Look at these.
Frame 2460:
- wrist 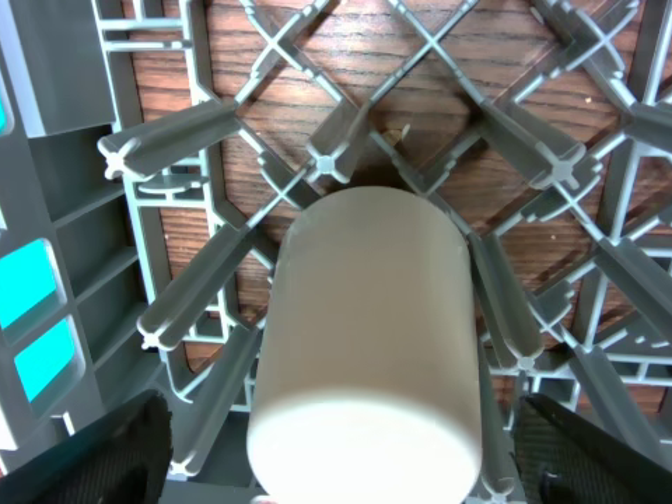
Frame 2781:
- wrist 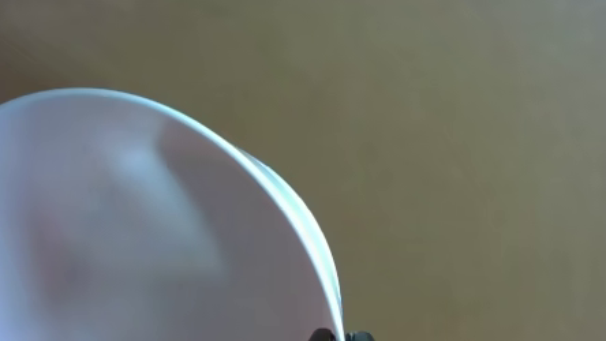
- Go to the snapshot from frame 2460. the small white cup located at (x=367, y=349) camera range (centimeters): 10.7
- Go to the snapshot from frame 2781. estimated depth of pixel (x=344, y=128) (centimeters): 24.4
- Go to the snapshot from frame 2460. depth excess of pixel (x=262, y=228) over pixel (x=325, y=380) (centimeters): 10.2
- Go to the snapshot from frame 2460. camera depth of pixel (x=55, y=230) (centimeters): 16.0
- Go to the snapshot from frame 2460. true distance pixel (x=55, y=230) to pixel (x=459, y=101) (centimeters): 15.7
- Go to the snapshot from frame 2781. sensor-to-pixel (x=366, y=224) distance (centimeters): 27.8
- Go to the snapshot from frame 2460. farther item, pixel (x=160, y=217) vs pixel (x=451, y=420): pixel (x=160, y=217)
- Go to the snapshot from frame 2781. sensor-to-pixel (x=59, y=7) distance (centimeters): 22.8
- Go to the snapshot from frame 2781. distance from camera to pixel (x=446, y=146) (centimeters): 24.2
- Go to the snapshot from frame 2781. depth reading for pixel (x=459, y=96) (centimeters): 22.5
